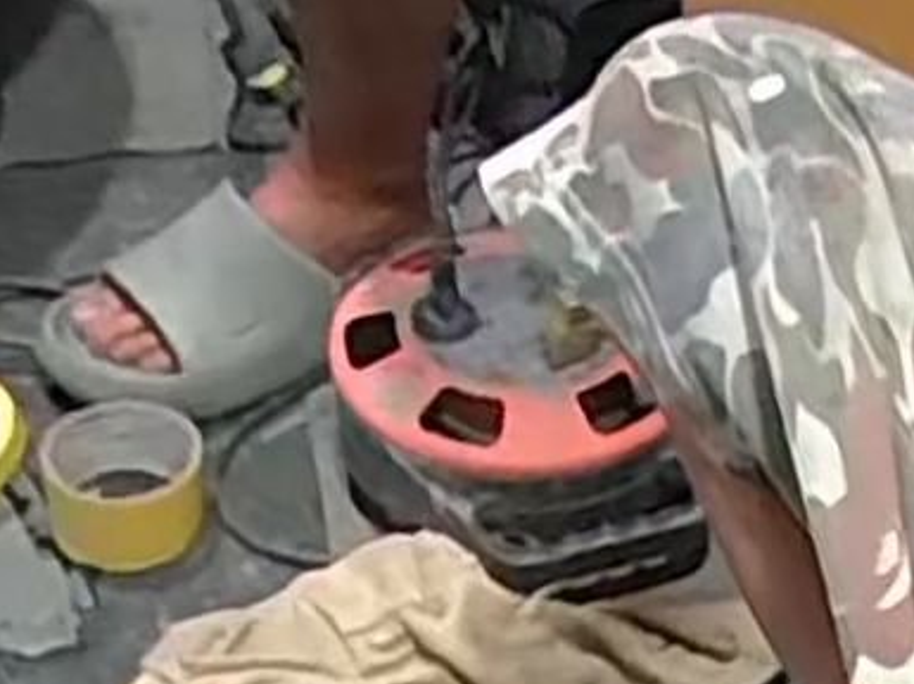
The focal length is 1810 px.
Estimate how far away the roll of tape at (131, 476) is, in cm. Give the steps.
Edge pixels: (121, 400), (121, 574)
Actual span ~ 9.5 cm
Span in the image = 574 - 400 = 174 px
Depth = focal length * actual span / span in the image = 1810 * 9.5 / 174 = 98.8 cm
